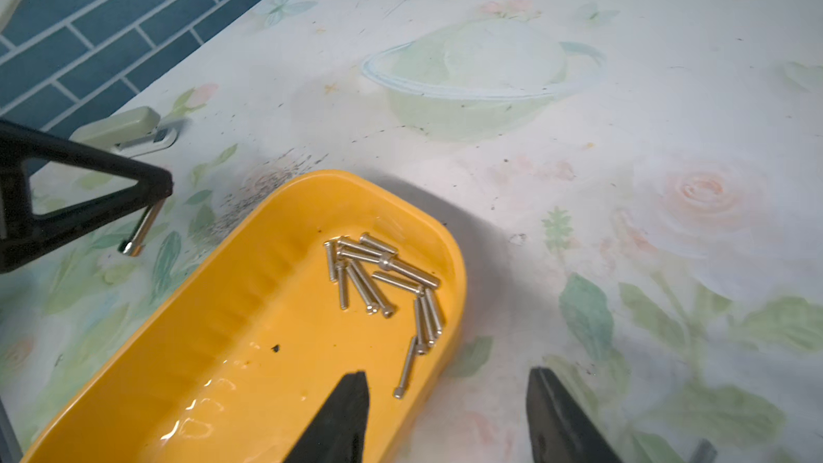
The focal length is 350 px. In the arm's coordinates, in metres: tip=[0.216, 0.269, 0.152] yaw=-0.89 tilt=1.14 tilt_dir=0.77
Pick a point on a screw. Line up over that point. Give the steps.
Screw: at (413, 345)
Where the gripper would land: (486, 436)
Offset right in the picture ≈ -0.046 m
Offset up in the picture ≈ 0.049 m
Picture right, in the arm's axes = (cos(yaw), sin(yaw)) = (cos(-0.89), sin(-0.89)) = (0.629, -0.777)
Picture up, in the arm's axes = (-sin(yaw), cos(yaw)) = (0.777, 0.629)
Move = offset right · picture right + offset up · picture up = -0.046 · (0.629, -0.777) + 0.049 · (0.777, 0.629) = (0.009, 0.067) m
Target = tip + move = (0.216, 0.269) + (0.009, 0.067) = (0.225, 0.336) m
Length of the move = √(0.009² + 0.067²) = 0.068 m
Lined up already (within 0.02 m)? 0.068 ≥ 0.02, so no
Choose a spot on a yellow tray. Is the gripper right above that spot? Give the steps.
Yellow tray: at (198, 408)
Where the gripper would land: (486, 436)
Offset right in the picture ≈ -0.200 m
Offset up in the picture ≈ 0.015 m
Picture right, in the arm's axes = (cos(yaw), sin(yaw)) = (cos(-0.89), sin(-0.89)) = (0.629, -0.777)
Picture up, in the arm's axes = (-sin(yaw), cos(yaw)) = (0.777, 0.629)
Move = offset right · picture right + offset up · picture up = -0.200 · (0.629, -0.777) + 0.015 · (0.777, 0.629) = (-0.114, 0.165) m
Target = tip + move = (0.216, 0.269) + (-0.114, 0.165) = (0.102, 0.434) m
Length of the move = √((-0.114)² + 0.165²) = 0.201 m
Lined up (within 0.02 m)? 0.201 ≥ 0.02, so no
